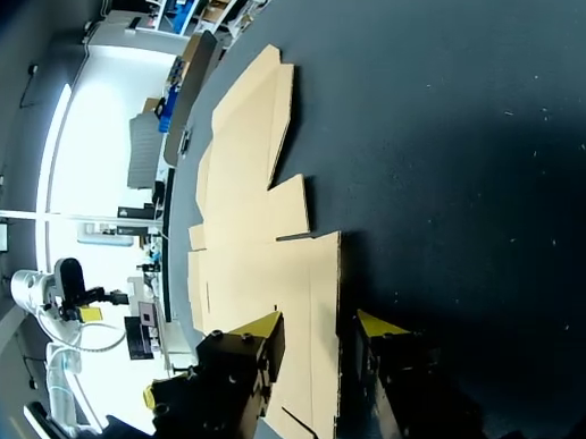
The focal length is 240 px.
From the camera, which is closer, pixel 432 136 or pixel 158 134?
pixel 432 136

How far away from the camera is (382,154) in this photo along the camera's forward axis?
0.347 feet

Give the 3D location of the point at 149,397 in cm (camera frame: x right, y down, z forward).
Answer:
(-184.4, 209.7, 189.9)

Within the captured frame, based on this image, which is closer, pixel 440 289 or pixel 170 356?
pixel 440 289

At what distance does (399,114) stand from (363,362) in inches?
4.40

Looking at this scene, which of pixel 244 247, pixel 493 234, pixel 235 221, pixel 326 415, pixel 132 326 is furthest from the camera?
pixel 132 326

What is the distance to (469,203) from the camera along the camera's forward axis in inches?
2.78

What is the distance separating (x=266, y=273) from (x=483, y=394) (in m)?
0.157

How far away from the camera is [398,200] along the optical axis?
0.097 meters

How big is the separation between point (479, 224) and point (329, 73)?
0.136 m

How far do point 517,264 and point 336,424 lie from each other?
13.3 cm

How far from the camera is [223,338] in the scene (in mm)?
81

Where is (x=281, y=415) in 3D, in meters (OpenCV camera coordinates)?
(-0.016, 0.165, 0.152)

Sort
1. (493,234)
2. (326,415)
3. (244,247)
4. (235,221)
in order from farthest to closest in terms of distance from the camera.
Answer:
(235,221) → (244,247) → (326,415) → (493,234)

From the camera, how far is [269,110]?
200 millimetres

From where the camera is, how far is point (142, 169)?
261.1 cm

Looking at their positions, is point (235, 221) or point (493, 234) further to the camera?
point (235, 221)

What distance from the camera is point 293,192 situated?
6.16 inches

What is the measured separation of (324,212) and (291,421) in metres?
0.165

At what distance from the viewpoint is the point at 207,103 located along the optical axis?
0.496 m

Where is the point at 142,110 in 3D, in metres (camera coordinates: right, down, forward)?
(-2.158, -1.530, 2.631)

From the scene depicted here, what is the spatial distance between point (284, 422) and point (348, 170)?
0.201m

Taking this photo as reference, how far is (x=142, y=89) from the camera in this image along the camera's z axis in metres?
2.545
